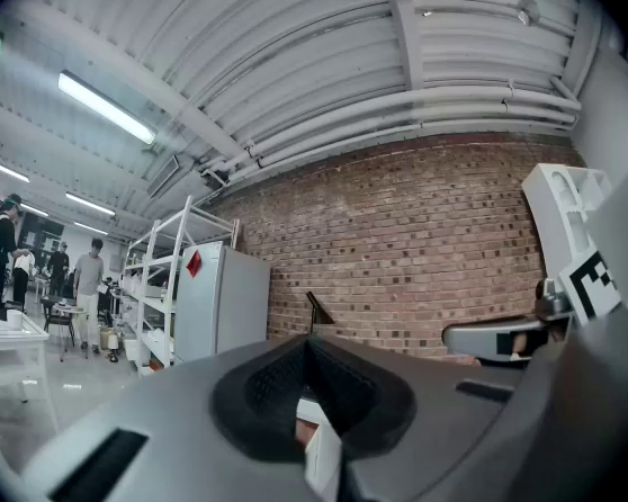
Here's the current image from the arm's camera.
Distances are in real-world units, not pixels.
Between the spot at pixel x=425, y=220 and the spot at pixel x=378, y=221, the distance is 0.34 metres.
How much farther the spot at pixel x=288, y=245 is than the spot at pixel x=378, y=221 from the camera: 0.26 metres.
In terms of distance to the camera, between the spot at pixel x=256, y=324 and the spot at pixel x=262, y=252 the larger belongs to the spot at pixel x=262, y=252.
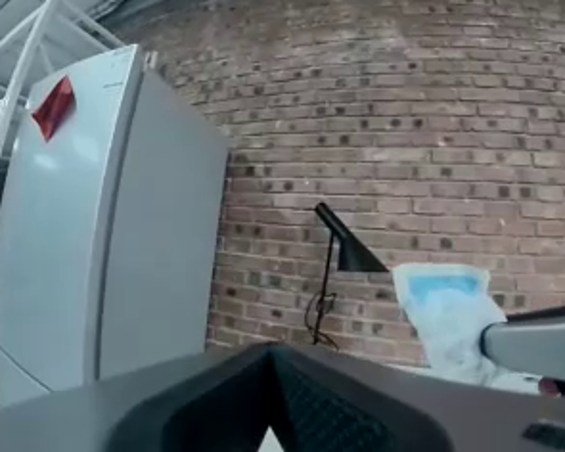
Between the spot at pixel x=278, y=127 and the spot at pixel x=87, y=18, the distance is 0.91 metres.
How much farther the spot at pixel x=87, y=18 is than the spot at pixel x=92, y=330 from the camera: 0.32 metres.
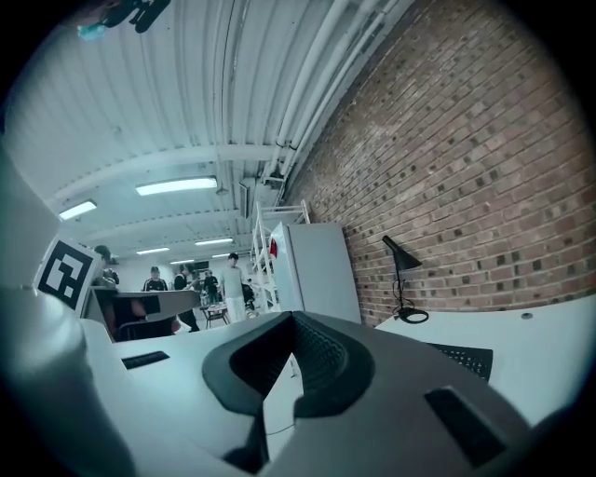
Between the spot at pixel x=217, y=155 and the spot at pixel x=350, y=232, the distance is 1.77 metres.
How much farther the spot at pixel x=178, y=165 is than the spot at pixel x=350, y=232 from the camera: 0.37 metres.
